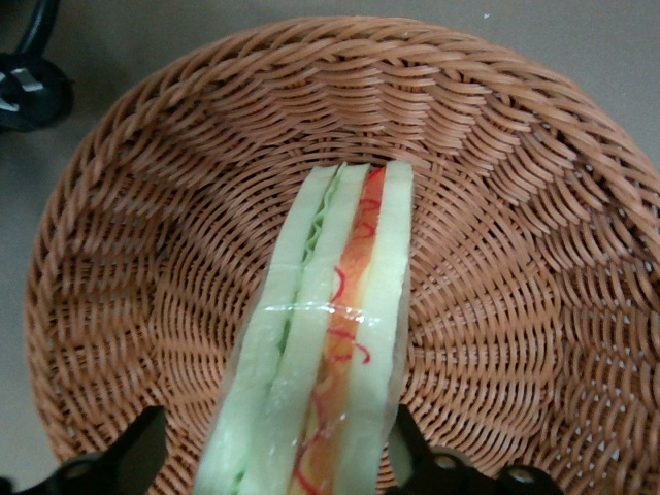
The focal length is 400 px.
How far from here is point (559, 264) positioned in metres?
0.187

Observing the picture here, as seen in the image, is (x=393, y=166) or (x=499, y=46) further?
(x=393, y=166)

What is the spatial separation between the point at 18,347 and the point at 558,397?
31.0cm

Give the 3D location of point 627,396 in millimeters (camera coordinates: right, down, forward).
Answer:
(129, 63, 174)

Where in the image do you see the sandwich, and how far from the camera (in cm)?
(320, 352), 12.8 cm

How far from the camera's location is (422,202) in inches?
7.59

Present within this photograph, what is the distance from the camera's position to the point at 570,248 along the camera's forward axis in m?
0.180

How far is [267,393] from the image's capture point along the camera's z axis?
12.5 cm

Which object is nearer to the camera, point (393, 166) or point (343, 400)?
point (343, 400)

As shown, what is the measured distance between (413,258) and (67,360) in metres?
0.172

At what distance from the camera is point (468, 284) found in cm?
20.1

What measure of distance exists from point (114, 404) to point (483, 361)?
189 mm

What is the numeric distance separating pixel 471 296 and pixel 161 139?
16.3cm

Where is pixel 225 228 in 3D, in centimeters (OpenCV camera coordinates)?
(-5.6, -1.3, 20.9)

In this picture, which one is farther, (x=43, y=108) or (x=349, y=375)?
(x=43, y=108)

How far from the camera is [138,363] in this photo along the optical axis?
0.212 meters

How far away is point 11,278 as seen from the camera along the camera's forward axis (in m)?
0.235

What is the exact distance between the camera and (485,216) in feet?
0.633
